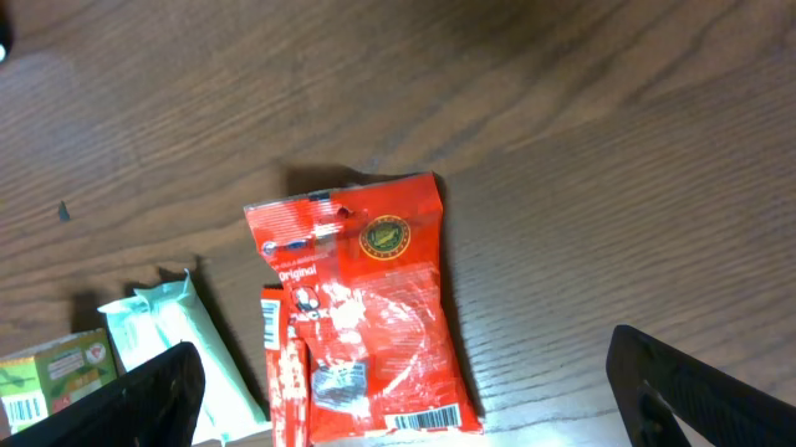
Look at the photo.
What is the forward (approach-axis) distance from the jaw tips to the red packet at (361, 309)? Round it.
11 centimetres.
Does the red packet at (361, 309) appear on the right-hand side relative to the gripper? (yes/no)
No.
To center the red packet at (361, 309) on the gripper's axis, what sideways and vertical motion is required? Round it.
Left: 2 centimetres and down: 7 centimetres.
